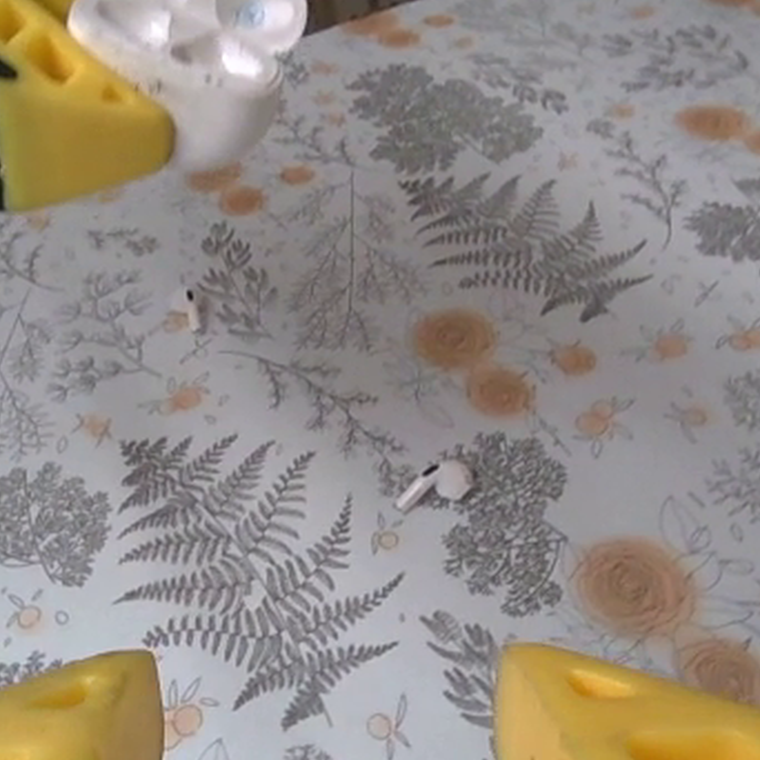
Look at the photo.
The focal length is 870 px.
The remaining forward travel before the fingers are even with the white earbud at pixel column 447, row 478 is 8.8 inches.
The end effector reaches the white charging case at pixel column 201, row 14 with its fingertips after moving 1.0 inches to the left, 2.3 inches up and 5.3 inches forward.
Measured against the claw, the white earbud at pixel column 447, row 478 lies right.
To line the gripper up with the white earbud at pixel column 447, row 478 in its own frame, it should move 2.1 inches to the right and 4.7 inches down.
